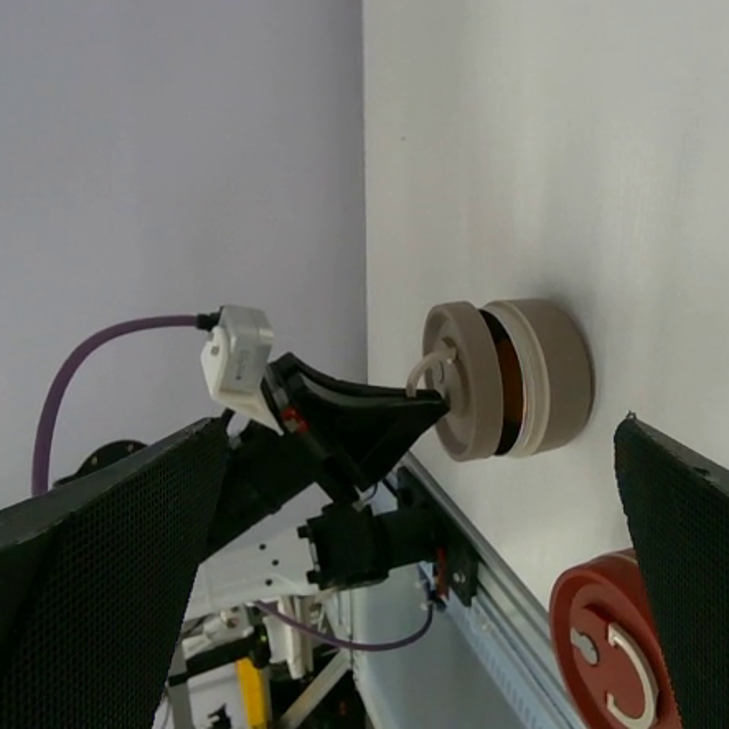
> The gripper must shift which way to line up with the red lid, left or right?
right
